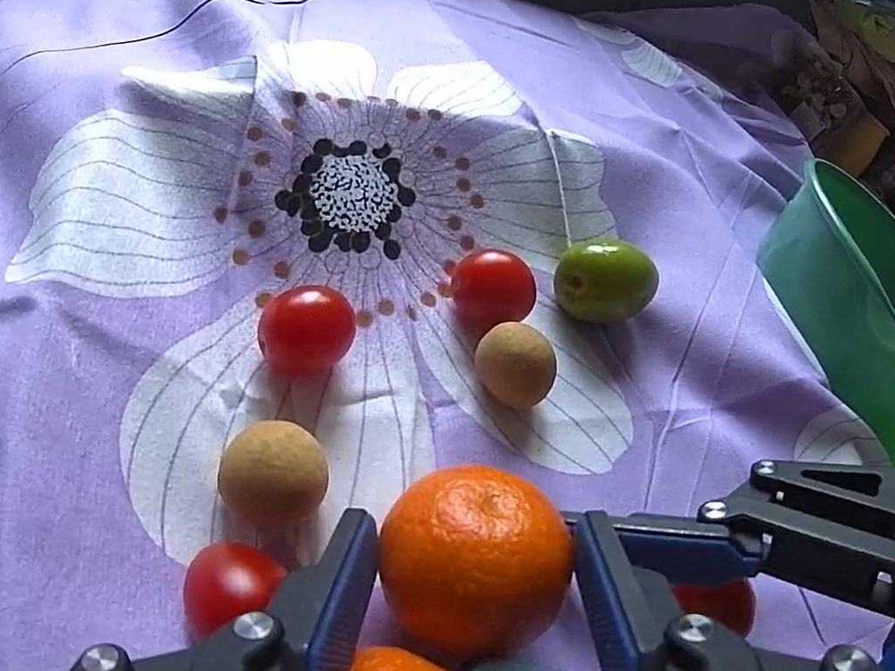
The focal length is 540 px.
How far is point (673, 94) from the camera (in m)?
0.402
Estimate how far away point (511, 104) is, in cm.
22.3
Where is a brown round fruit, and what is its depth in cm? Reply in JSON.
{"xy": [275, 463], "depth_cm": 11.5}
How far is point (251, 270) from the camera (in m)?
0.155
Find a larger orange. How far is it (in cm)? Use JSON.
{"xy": [475, 546], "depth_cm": 10.3}
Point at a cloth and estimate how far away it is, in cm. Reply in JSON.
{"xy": [41, 221], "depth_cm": 10.9}
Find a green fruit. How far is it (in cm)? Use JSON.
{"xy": [606, 281], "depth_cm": 19.0}
